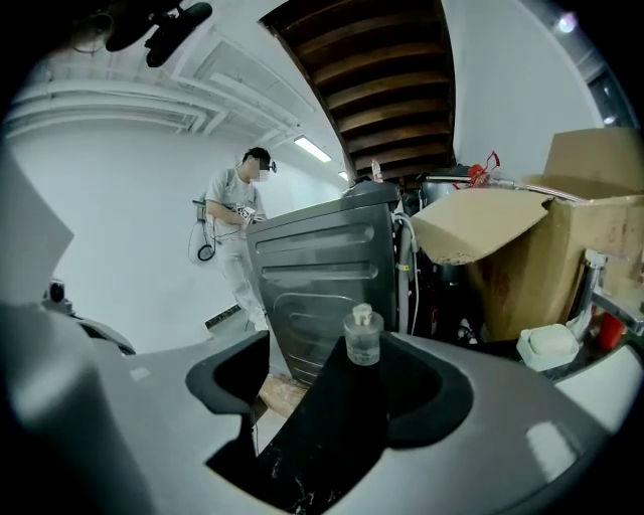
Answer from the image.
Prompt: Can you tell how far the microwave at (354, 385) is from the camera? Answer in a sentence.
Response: This photo doesn't show any microwave.

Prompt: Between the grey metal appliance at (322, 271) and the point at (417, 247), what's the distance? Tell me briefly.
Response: Roughly 263 millimetres.

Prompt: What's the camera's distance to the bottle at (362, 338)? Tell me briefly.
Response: About 217 millimetres from the camera.

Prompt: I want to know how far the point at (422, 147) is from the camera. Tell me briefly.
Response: 1472 millimetres.

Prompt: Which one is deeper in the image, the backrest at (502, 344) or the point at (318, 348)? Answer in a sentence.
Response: No backrest in view, so I can't say.

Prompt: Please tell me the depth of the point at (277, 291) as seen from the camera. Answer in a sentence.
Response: It's roughly 546 millimetres from the lens.

